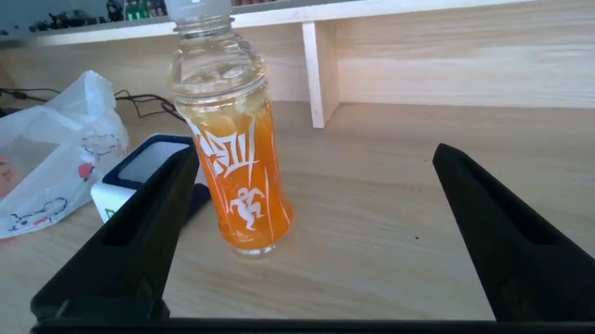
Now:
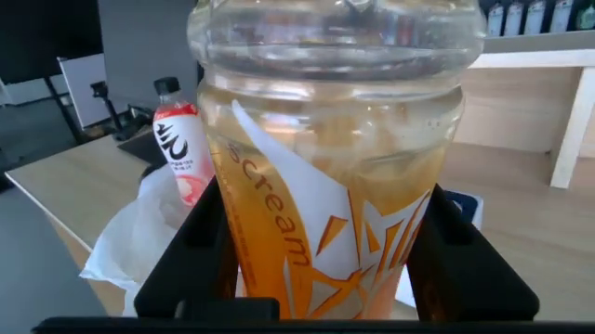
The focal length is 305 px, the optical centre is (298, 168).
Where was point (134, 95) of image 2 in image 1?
out of view
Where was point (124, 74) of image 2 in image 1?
out of view
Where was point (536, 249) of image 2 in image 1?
hidden
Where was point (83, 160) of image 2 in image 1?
out of view
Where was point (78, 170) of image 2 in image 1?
out of view
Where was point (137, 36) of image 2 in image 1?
out of view
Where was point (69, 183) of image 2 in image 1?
out of view
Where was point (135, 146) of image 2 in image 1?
out of view
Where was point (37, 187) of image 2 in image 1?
out of view
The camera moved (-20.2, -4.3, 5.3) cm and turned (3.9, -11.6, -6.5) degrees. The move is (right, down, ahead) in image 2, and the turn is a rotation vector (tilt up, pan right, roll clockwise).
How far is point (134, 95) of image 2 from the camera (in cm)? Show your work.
Match in image 1: out of view, so can't triangulate
Estimated depth ≈ 68.9 cm
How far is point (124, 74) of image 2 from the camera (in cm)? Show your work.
Match in image 1: out of view, so can't triangulate
Estimated depth ≈ 71.7 cm
